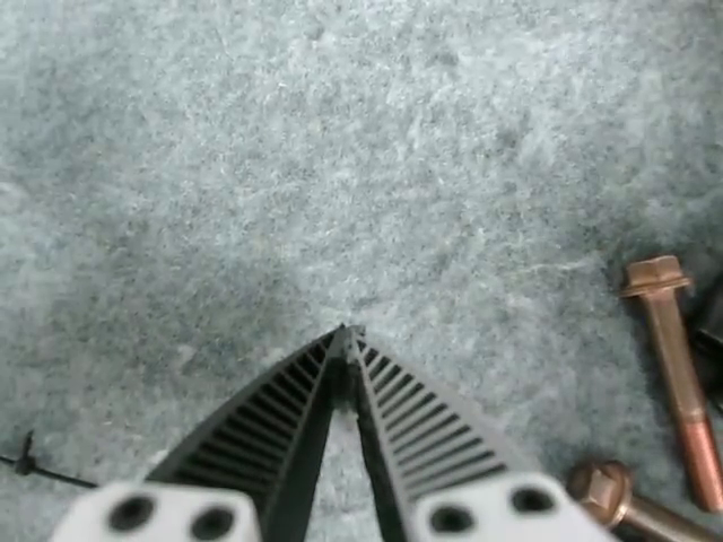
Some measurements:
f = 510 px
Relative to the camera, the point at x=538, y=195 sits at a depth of 0.169 meters.
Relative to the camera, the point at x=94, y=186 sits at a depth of 0.182 meters.
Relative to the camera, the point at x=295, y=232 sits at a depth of 0.173 meters.
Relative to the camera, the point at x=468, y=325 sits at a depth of 0.163 meters.
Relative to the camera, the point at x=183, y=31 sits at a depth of 0.191 meters.
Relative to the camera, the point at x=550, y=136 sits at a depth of 0.173 meters.
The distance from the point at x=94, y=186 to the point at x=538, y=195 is 0.154 meters.
